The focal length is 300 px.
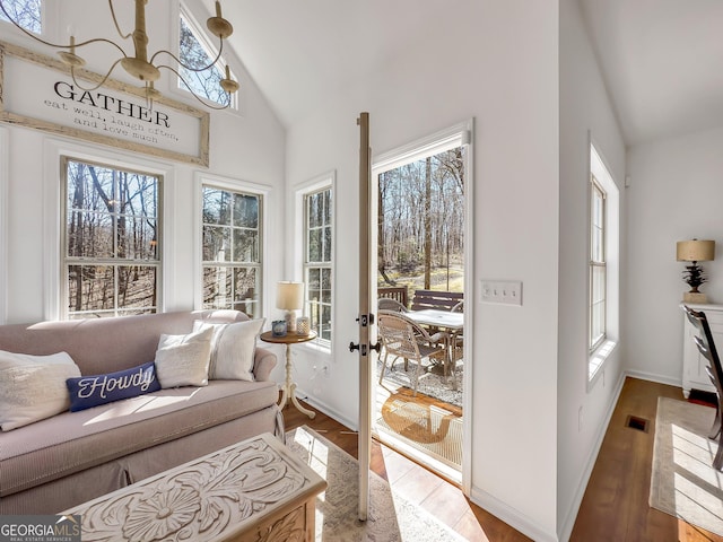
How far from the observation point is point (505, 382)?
162cm

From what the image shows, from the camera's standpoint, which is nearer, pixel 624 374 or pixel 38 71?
pixel 38 71

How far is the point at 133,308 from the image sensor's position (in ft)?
8.51

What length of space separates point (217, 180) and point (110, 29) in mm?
1287

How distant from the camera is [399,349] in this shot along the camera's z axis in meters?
3.20

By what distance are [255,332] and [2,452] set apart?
1326 mm

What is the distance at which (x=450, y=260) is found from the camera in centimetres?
582

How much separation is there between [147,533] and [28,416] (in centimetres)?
129

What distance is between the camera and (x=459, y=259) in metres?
5.73

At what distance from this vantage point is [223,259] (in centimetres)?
308

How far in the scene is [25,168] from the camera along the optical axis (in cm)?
206

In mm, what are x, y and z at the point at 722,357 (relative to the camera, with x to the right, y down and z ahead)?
(3463, 829, 2924)

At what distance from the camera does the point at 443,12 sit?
189 centimetres

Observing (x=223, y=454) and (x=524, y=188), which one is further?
(x=524, y=188)

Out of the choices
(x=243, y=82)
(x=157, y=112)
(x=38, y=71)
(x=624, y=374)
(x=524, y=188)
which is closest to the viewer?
(x=524, y=188)

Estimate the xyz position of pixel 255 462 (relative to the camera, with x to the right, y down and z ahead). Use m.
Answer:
(-0.43, 0.78, 1.25)

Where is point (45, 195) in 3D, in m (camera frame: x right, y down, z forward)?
(-2.21, -0.52, 2.13)

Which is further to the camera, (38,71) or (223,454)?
(38,71)

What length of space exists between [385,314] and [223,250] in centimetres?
178

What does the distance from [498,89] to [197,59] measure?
115 inches

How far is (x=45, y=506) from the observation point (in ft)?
4.62

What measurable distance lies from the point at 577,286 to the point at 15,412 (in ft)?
10.0

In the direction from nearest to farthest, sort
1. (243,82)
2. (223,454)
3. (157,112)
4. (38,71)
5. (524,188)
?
(223,454)
(524,188)
(38,71)
(157,112)
(243,82)
